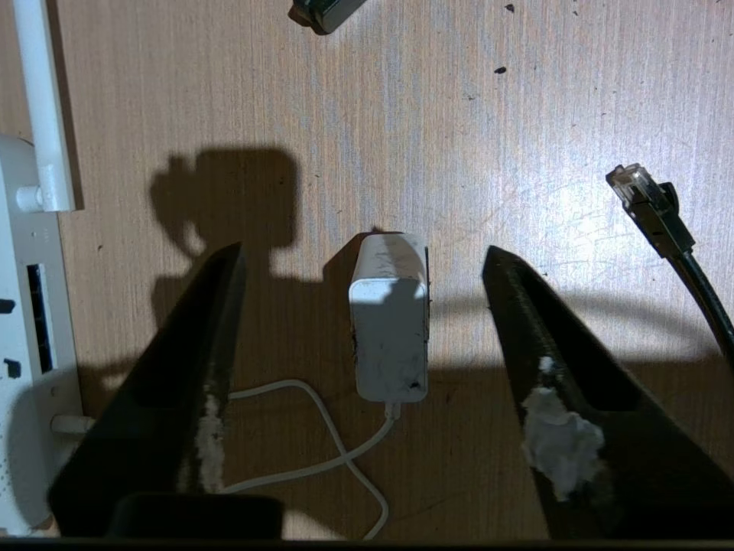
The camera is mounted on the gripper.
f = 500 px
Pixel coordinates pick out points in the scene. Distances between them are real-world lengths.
* **line length pixel column 277, row 37 to pixel column 563, row 174:** 14 cm
* **distance between pixel column 388, row 149 and pixel column 9, row 131:** 20 cm
* **pixel column 505, row 454 depth (from camera):** 24 cm
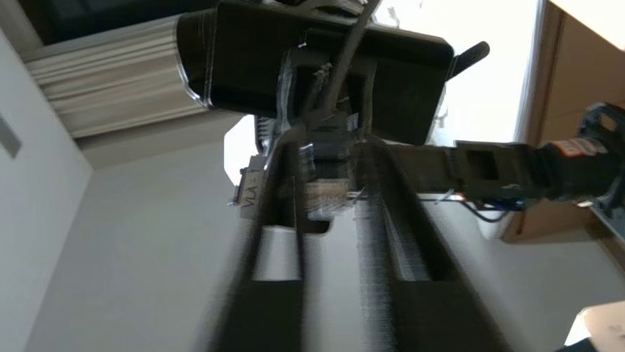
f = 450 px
* **line length pixel column 106, row 258 to pixel column 524, row 299:** 220 cm
* **distance between pixel column 39, row 325 and pixel column 23, row 231:** 53 cm
* **pixel column 39, row 325 depth (from camera):** 234 cm
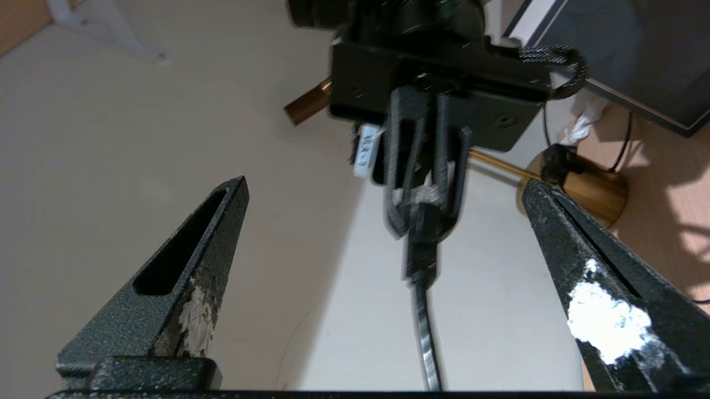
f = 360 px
* **line length pixel column 348, row 318 to pixel column 390, row 271:** 9 cm
* **distance between pixel column 195, row 65 and pixel column 218, row 231:** 51 cm
* **pixel column 195, row 65 depth (from camera):** 52 cm
